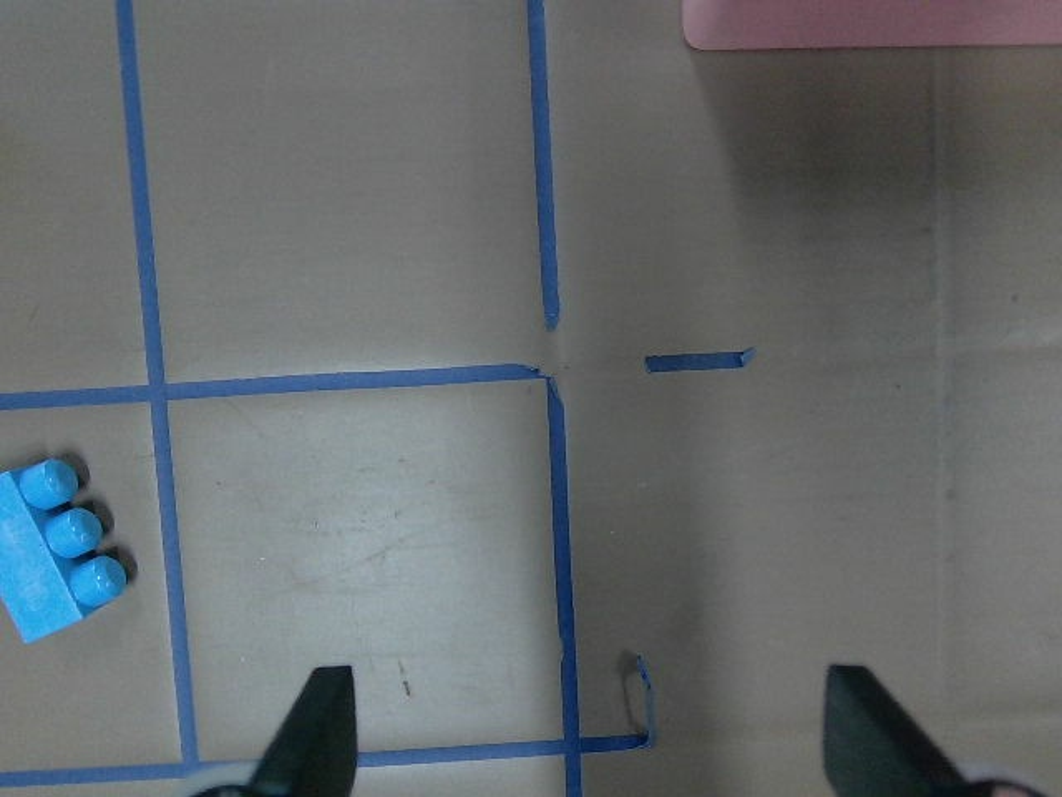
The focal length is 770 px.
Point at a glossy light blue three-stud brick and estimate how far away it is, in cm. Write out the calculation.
Position in the image: (53, 581)
Edges: (7, 472), (79, 620)
Apparent span = sqrt((79 - 7)^2 + (620 - 472)^2) = 165 px
True span ≈ 9.4 cm
Depth = focal length * true span / apparent span = 770 * 9.4 / 165 = 43.9 cm
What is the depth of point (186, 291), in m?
0.462
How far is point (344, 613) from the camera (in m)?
0.479
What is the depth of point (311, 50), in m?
0.453
